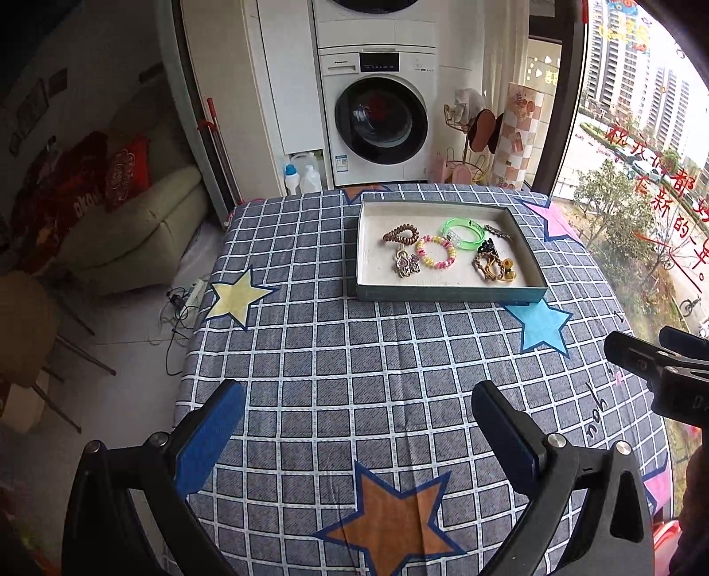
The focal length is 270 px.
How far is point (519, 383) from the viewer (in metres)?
0.292

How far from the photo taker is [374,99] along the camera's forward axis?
1.068m

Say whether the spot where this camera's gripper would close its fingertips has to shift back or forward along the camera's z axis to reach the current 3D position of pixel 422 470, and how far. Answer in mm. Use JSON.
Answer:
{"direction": "forward", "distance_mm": 115}

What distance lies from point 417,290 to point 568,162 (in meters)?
1.290

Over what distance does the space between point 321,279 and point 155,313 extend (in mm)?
1175

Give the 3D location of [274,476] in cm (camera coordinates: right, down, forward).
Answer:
(-9.1, 19.2, 24.8)

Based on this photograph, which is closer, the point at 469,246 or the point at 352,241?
the point at 469,246

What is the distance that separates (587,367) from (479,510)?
0.837ft

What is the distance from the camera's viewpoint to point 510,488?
216 mm

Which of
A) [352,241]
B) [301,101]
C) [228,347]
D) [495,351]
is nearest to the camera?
[495,351]

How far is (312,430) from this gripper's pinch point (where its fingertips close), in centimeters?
19.2

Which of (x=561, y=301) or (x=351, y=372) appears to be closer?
(x=351, y=372)

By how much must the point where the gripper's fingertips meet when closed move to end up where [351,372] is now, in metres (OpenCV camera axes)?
(-0.007, 0.049, 0.191)

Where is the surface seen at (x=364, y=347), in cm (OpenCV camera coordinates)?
(0.9, 5.5, 34.0)

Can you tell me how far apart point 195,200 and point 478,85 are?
160.8 cm

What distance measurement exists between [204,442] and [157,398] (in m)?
1.145

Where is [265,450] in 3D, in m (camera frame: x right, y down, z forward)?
(-0.105, 0.168, 0.266)

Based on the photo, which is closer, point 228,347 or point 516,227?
point 228,347

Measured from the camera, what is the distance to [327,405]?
29.8 centimetres

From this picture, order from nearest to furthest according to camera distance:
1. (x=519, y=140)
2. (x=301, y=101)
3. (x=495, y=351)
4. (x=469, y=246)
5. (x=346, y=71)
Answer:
(x=495, y=351) → (x=469, y=246) → (x=519, y=140) → (x=346, y=71) → (x=301, y=101)

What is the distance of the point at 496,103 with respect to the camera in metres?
1.026

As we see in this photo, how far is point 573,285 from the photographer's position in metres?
0.372

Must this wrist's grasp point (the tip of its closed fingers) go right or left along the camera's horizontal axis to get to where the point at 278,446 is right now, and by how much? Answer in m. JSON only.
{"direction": "left", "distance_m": 0.088}

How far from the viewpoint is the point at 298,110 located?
3.782 ft

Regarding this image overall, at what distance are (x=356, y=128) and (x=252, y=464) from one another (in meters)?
1.459

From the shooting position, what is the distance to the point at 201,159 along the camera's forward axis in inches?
40.07

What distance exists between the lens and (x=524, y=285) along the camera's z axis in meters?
0.378
